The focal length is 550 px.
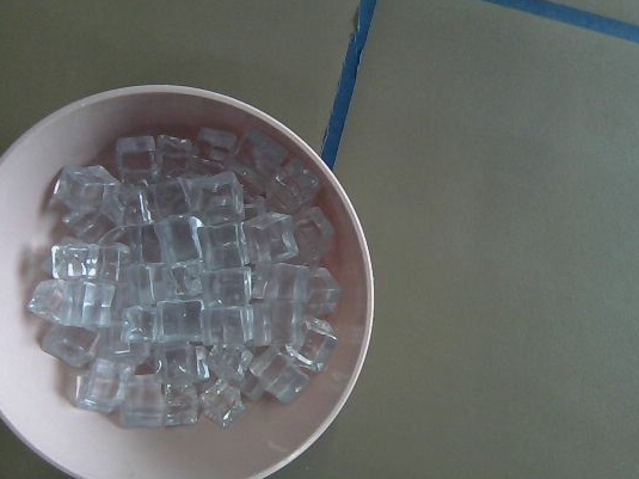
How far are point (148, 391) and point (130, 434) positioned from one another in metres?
0.026

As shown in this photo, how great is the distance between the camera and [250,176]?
301 mm

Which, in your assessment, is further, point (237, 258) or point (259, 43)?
point (259, 43)

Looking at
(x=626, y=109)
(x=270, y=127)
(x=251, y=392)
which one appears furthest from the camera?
(x=626, y=109)

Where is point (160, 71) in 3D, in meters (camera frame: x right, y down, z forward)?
(-0.101, -0.107, 0.357)

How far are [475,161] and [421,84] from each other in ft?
0.199

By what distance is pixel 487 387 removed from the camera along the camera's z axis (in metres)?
0.363

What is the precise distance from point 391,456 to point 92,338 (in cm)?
20.5

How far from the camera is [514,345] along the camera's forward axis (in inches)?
14.20

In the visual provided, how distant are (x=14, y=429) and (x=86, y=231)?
0.350 feet

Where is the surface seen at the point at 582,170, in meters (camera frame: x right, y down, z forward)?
(0.169, -0.045, 0.351)

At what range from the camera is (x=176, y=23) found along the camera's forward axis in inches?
13.97

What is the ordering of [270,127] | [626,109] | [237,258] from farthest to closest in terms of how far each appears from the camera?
1. [626,109]
2. [237,258]
3. [270,127]

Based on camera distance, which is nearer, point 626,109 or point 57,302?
point 57,302

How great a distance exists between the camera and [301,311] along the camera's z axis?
0.313 meters

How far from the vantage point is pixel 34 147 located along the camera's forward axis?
0.888ft

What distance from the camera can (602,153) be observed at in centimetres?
35.0

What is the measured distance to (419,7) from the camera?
0.348 meters

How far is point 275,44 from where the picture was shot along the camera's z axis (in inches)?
13.90

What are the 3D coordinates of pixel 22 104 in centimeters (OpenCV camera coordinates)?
(-19.1, -8.7, 36.2)

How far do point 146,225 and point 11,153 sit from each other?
0.073m

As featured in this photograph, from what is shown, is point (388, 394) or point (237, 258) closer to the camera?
point (237, 258)

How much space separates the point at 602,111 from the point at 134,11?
0.304 metres
